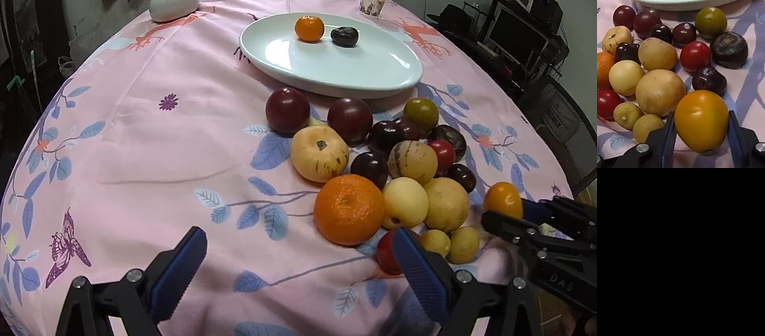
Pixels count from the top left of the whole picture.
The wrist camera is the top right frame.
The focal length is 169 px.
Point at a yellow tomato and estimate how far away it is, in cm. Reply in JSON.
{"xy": [701, 120], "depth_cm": 9.7}
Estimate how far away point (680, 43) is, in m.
0.196
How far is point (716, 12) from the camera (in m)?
0.187
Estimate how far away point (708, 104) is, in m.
0.102
